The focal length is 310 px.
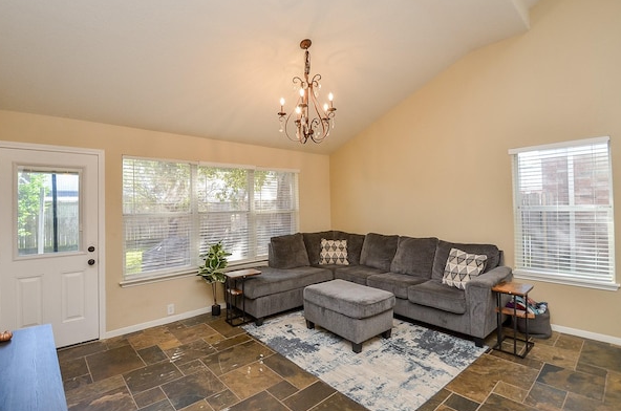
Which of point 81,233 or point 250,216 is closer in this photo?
point 81,233

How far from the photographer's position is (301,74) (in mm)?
3595

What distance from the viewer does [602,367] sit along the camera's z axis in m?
2.64

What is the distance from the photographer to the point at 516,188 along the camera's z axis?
3641 millimetres

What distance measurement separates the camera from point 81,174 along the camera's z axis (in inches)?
129

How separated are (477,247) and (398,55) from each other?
2439 millimetres

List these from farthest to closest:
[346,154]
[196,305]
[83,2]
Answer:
[346,154] → [196,305] → [83,2]

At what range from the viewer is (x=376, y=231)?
5.10 m

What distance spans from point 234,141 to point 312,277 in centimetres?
222

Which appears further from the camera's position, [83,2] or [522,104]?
[522,104]

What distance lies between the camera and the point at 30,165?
3.02 m

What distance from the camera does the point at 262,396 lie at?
91.5 inches

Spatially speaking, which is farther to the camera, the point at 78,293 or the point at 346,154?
the point at 346,154

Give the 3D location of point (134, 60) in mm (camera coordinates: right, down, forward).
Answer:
(-1574, -1298, 2775)

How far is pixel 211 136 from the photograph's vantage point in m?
4.22

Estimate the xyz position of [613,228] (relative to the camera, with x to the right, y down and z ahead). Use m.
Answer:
(2.90, 0.22, 3.05)

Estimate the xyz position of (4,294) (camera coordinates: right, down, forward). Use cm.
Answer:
(-290, 84, 288)

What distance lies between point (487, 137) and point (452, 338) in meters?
2.38

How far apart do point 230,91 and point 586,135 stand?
3.72 m

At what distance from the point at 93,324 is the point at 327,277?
2859 millimetres

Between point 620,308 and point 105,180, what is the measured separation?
5409 mm

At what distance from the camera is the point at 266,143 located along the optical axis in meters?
4.78

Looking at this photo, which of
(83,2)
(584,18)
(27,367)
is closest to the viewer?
(27,367)
